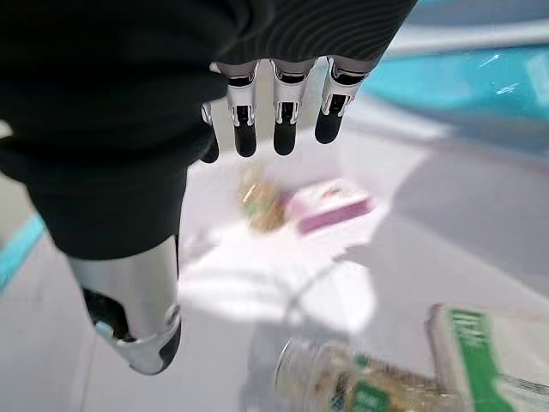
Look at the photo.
What depth does the camera see the spot at pixel (x=23, y=160) at?
1.8in
What distance is the spot at pixel (x=21, y=165) from the camera at?
1.8in
How far away from the viewer does the spot at pixel (x=45, y=178) sit?
1.8in
